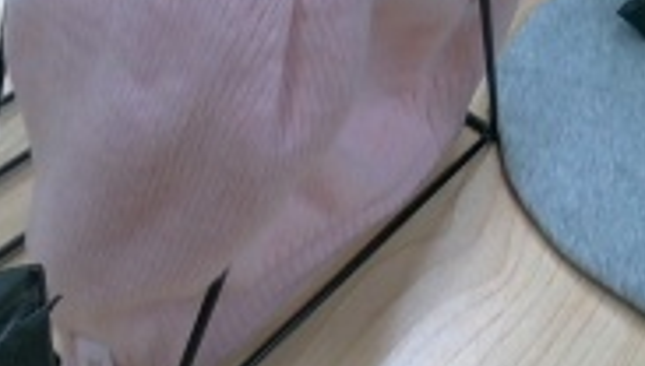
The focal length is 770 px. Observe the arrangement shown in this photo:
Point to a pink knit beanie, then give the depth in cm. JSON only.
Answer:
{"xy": [248, 82], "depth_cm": 13.9}

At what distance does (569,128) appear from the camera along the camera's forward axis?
32.4 cm

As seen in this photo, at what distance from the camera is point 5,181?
28.9 cm

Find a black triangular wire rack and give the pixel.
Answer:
[318, 304]

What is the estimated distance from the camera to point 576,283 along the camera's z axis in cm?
28.0

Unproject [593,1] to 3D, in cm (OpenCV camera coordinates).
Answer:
(12.8, -8.5, 37.8)

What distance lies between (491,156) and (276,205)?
175 millimetres

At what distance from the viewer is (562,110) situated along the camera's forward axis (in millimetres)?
330

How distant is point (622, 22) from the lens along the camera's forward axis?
0.37 metres

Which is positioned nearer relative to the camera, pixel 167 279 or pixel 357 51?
pixel 357 51

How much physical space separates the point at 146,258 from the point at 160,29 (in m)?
0.05

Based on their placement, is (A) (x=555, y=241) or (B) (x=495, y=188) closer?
(A) (x=555, y=241)

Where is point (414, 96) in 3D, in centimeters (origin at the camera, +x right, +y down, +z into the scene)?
(3.1, -2.9, 26.9)

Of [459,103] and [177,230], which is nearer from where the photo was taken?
[177,230]

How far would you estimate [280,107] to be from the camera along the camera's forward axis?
0.14m

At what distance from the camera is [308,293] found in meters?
0.27

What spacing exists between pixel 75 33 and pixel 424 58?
13.6 cm

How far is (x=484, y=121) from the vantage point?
32.4cm
